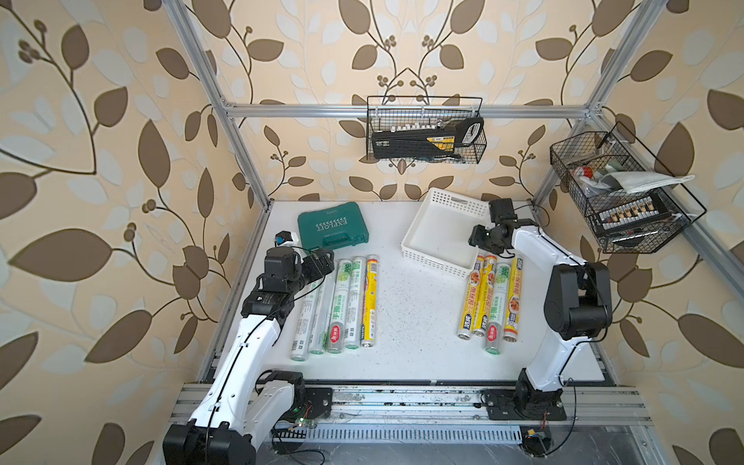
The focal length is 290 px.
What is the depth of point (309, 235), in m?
1.066
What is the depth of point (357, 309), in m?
0.884
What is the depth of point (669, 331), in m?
0.690
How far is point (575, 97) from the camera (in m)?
0.910
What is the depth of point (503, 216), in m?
0.772
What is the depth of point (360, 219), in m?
1.111
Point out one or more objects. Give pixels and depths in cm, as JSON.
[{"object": "white paper sheet", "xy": [631, 181], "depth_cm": 64.8}, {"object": "black bit set holder", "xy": [653, 207], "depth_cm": 66.0}]
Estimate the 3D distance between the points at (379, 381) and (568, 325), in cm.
52.1
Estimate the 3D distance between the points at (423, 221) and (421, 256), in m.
0.213
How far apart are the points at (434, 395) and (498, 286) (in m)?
0.386
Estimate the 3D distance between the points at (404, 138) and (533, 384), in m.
0.699
